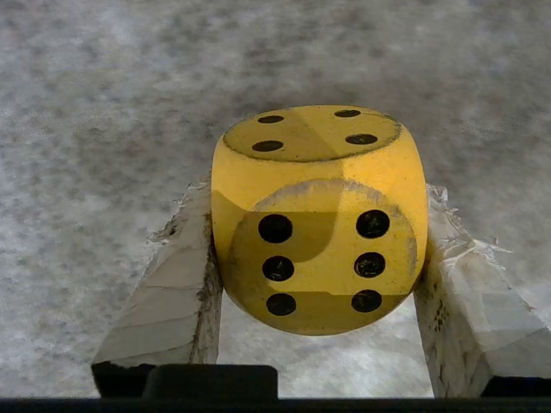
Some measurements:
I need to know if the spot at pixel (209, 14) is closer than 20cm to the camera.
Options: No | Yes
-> Yes
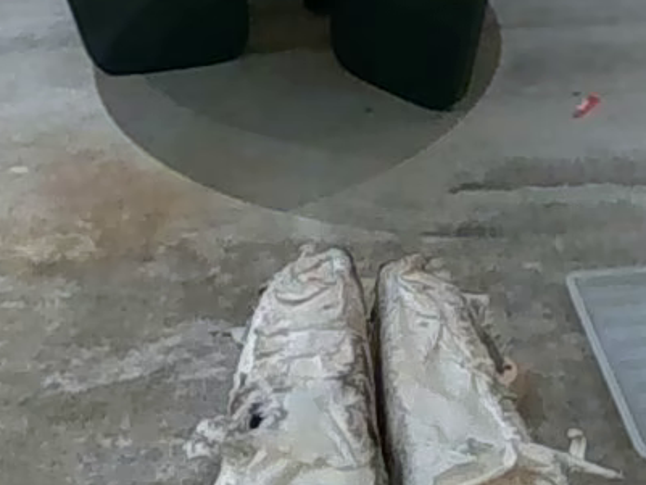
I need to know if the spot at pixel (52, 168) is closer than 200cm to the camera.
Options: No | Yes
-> Yes
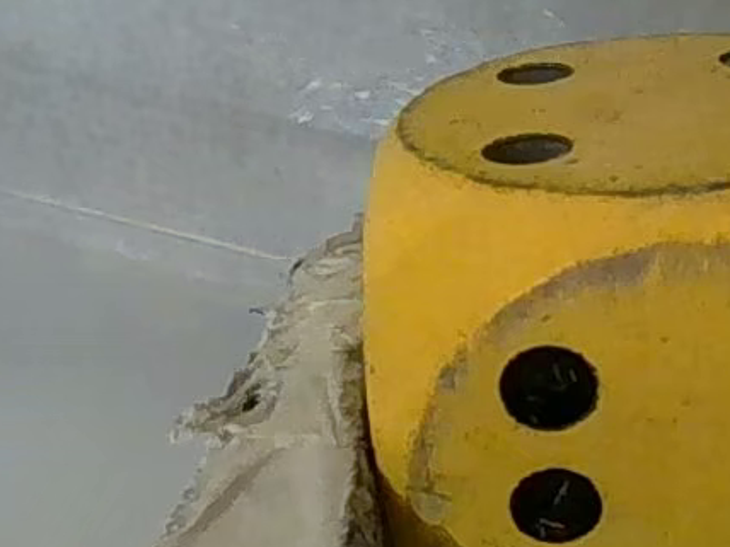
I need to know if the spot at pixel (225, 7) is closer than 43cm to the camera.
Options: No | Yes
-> Yes
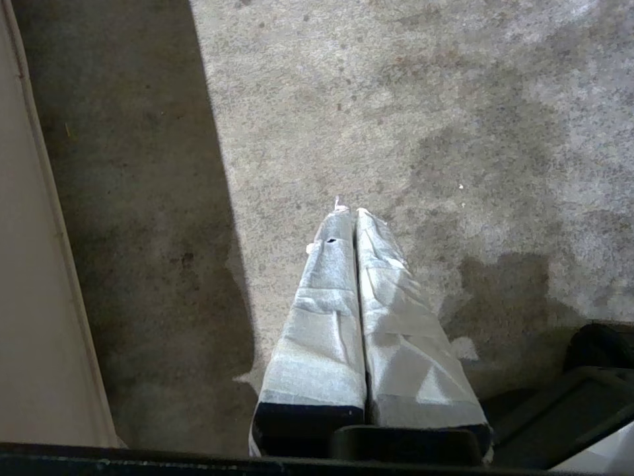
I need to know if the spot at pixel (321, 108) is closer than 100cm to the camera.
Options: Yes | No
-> Yes
